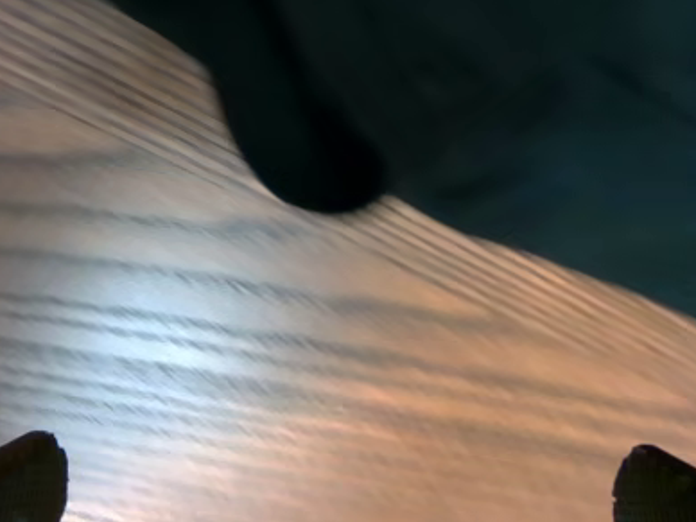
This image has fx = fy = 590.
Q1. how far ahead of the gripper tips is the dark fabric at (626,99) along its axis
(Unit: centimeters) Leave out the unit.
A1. 9.7

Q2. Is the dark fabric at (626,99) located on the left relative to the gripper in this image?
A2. Nope.

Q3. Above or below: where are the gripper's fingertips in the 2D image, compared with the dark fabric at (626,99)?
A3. Below.

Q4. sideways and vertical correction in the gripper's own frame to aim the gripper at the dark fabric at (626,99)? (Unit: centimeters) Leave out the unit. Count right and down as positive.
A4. (8.0, -4.1)

